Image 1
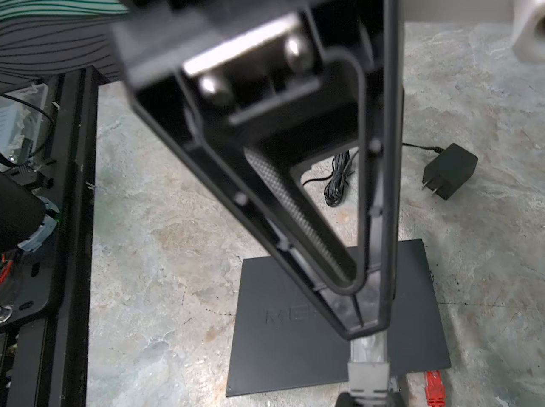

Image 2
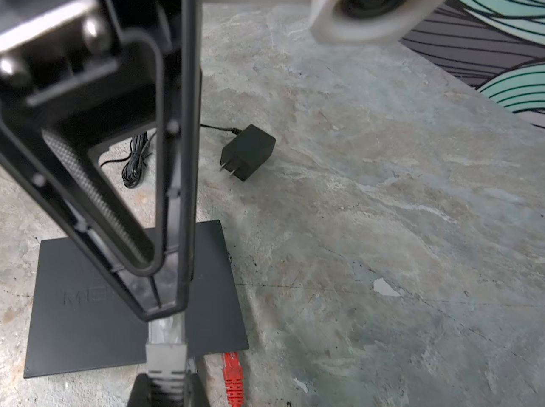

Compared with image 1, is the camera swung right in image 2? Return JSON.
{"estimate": "yes"}
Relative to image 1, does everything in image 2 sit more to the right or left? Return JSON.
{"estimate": "left"}
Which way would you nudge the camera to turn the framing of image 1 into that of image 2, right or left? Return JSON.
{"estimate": "right"}
